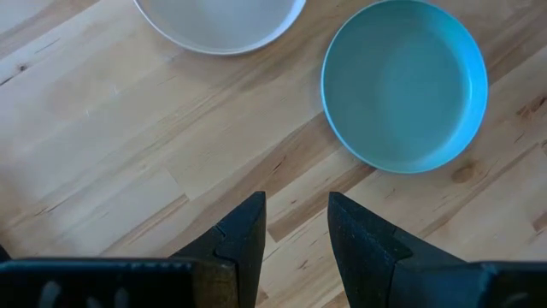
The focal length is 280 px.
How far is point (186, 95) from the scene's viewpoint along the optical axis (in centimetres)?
29.0

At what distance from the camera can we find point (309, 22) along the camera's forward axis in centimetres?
30.4

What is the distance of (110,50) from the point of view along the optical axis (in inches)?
11.12

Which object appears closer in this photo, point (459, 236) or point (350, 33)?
point (350, 33)

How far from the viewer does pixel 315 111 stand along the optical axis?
0.304 m

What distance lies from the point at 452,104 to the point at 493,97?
0.056 meters

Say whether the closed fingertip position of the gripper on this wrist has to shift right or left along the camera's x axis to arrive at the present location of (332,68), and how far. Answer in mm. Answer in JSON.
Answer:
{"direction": "right", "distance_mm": 51}

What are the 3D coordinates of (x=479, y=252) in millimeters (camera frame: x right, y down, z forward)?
(240, 114, 323)

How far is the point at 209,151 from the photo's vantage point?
29.2cm

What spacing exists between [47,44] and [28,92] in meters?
0.052

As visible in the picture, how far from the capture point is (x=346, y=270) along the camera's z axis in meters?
0.086

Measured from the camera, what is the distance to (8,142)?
0.893 ft

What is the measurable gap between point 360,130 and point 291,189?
98 mm

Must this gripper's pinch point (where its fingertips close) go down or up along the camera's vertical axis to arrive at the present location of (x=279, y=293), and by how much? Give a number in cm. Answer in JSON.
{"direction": "down", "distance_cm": 12.9}

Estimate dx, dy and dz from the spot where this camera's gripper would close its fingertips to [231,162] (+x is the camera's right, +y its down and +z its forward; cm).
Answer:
(-5.7, -1.3, 18.5)

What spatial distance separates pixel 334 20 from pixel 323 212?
214 mm

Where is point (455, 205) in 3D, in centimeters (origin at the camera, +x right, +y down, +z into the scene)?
(21.0, 5.8, 32.0)

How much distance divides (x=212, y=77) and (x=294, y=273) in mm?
228

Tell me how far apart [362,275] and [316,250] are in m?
0.240

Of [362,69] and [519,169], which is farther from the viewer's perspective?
[519,169]

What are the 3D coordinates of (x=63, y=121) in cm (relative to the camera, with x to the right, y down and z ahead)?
(-21.5, -3.6, 27.7)

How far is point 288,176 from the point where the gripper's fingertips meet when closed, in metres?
0.191

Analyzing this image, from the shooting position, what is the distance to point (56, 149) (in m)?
0.277

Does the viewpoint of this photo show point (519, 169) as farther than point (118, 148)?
Yes

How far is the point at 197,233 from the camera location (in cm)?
29.0
